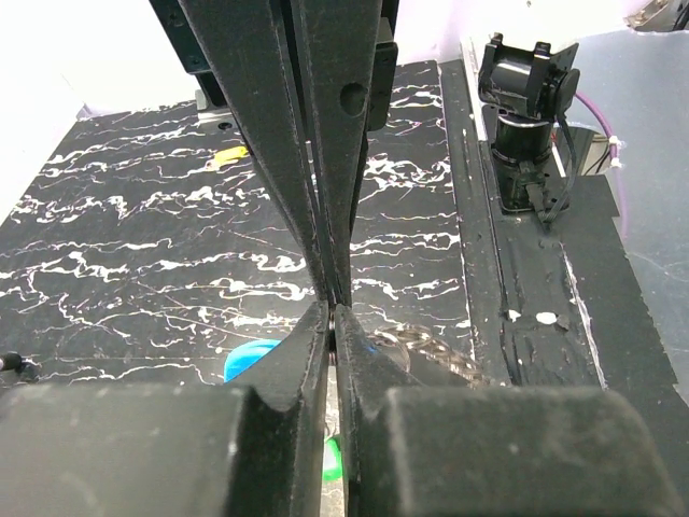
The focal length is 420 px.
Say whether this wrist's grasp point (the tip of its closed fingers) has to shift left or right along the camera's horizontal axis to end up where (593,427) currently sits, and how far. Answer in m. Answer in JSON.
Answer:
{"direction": "right", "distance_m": 0.021}

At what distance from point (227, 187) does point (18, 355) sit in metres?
0.33

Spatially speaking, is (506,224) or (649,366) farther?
(506,224)

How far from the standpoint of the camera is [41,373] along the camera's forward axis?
47.7 centimetres

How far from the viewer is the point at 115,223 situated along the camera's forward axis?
2.001ft

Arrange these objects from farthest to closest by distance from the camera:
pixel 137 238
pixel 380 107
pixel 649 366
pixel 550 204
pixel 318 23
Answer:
pixel 137 238 > pixel 550 204 > pixel 649 366 > pixel 380 107 > pixel 318 23

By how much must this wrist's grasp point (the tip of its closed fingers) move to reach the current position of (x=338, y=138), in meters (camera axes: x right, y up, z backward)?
(0.002, 0.055, 0.023)

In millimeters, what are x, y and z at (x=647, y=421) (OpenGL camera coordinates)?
(24, -12, -32)

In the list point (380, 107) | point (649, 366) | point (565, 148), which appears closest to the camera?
point (380, 107)

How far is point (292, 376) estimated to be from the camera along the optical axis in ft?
0.27

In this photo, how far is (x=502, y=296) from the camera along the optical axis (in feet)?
1.37

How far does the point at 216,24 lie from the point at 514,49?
38.5 cm

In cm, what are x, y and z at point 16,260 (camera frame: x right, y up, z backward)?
(-46.8, 0.3, -61.0)

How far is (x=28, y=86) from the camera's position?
29.26 inches

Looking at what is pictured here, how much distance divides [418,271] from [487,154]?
201 mm

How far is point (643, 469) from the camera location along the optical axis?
30 millimetres

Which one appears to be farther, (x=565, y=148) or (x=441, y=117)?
(x=441, y=117)

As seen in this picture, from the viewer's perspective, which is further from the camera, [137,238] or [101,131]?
[101,131]

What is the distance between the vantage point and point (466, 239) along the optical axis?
46.7 centimetres

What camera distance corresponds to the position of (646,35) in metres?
0.61

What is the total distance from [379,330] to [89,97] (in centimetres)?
79.7

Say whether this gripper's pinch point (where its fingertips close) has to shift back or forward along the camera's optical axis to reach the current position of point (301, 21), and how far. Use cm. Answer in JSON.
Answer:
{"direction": "back", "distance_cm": 4.4}

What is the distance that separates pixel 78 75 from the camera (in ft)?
2.65

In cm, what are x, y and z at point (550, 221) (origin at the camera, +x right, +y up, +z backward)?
(22.7, 4.3, -44.5)

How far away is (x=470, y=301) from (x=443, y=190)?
6.11 inches

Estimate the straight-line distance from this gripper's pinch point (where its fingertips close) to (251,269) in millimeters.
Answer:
365

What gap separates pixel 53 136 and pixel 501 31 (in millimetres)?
791
